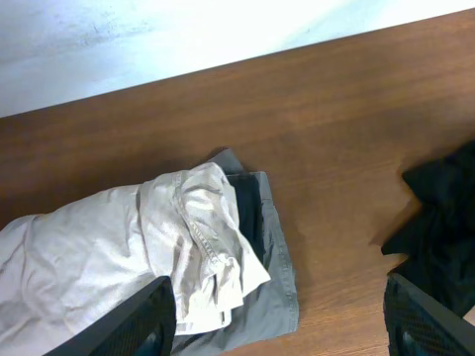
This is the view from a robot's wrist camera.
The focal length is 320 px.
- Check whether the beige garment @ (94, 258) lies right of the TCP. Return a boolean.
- false
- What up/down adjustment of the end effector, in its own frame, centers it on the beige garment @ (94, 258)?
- down by 0.173m
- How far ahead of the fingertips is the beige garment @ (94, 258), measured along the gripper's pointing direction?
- 0.219m
